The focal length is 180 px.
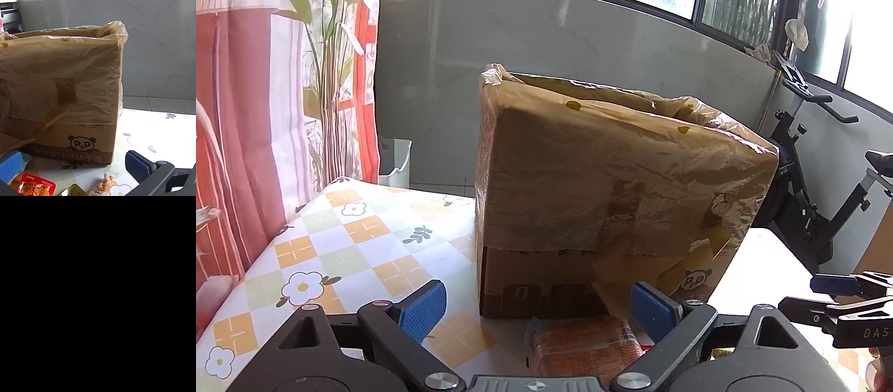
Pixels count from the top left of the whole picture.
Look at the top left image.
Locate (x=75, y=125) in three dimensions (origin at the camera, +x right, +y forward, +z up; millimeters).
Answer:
(-35, 275, -43)

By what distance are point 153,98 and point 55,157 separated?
139.1cm

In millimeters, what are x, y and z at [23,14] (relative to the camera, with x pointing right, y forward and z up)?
(-623, 1354, 748)

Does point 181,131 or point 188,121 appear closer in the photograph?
point 181,131

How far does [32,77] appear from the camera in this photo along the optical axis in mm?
239

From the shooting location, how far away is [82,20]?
1354 mm

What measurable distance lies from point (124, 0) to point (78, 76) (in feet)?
4.19

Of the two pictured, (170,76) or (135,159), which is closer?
(135,159)

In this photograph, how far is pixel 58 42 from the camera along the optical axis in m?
0.21

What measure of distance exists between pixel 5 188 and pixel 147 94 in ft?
5.31

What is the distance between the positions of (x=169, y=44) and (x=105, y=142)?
1335 mm

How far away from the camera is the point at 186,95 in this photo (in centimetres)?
155.7

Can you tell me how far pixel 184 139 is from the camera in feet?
1.21

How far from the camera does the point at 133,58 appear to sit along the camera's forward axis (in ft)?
4.79

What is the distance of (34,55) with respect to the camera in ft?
0.72

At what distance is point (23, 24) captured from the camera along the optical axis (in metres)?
1.39

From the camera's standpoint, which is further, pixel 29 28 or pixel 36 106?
pixel 29 28
